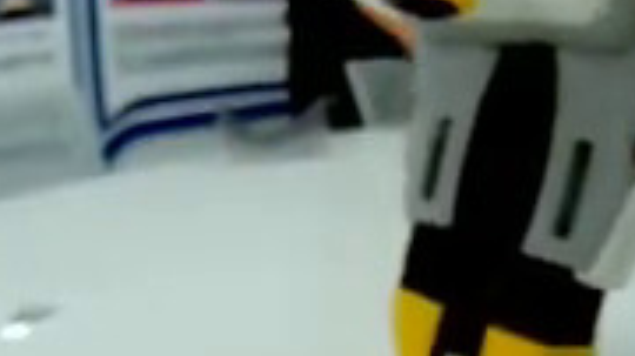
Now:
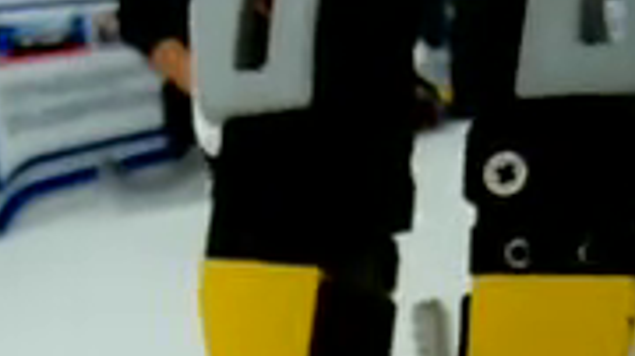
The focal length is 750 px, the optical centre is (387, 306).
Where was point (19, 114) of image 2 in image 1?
[132, 55]
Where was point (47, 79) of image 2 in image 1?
[162, 23]
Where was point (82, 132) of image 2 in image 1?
[197, 78]
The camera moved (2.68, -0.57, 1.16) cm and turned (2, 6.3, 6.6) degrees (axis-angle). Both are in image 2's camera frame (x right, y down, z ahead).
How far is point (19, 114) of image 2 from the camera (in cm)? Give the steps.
Match in image 1: (132, 55)
Lens distortion: too large to triangulate
Estimated depth ≈ 214.0 cm
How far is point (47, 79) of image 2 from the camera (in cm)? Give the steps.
Match in image 1: (162, 23)
Lens distortion: too large to triangulate
Estimated depth ≈ 221.3 cm
